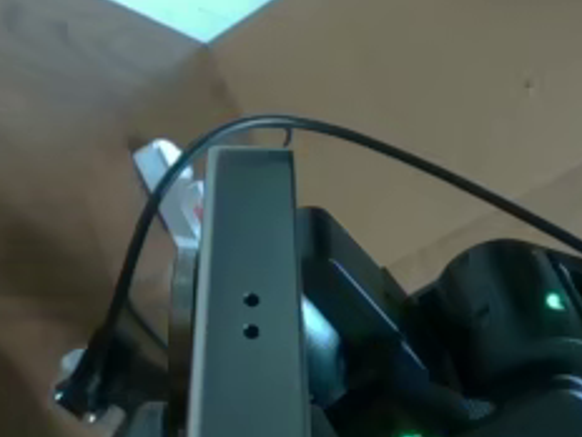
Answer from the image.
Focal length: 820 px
Can you estimate how far the spot at [427, 362] is from the spot at [227, 61]? Measure in centimetres. Round it. Digits only. -> 92
Is the spot at [3, 106] farther from the camera than the spot at [109, 345]? -> Yes
What's the z-distance of the spot at [227, 61] from the camera? Measure in centimetres. Round it. Digits only. -> 120
what's the real distance the spot at [13, 219] to the spot at [3, 106]
Measure in centimetres. Round it. Digits only. -> 11
how far away is the spot at [13, 219] from the camera in this shot
Measure in centimetres. Round it. Digits only. -> 54
